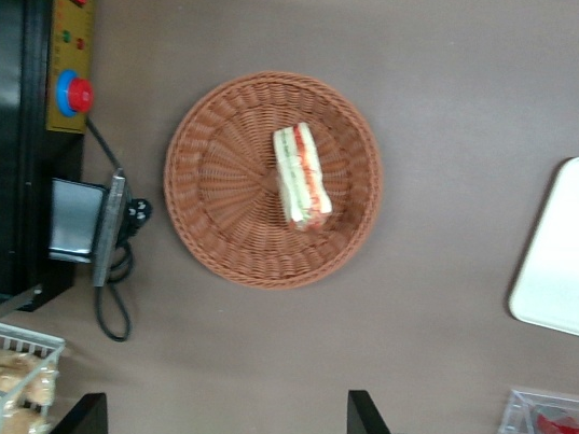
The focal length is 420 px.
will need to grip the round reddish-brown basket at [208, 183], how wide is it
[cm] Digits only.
29.4
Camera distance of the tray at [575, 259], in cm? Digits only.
63.4
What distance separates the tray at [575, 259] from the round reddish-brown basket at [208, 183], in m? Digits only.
0.565
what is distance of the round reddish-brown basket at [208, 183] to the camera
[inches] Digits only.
23.6
